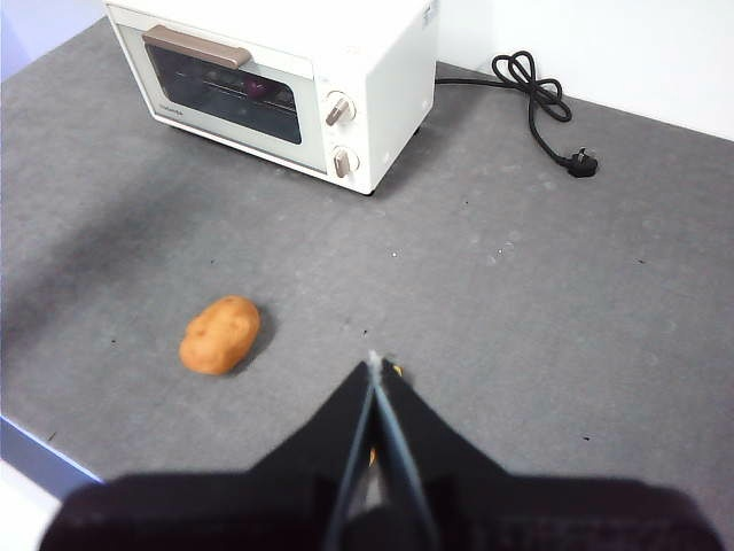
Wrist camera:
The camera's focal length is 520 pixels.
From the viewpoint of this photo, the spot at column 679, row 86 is 29 inches away.
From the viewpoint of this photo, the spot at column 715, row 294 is 24 inches away.
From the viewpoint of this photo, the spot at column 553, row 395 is 21 inches away.
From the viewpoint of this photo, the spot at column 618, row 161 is 29 inches away.
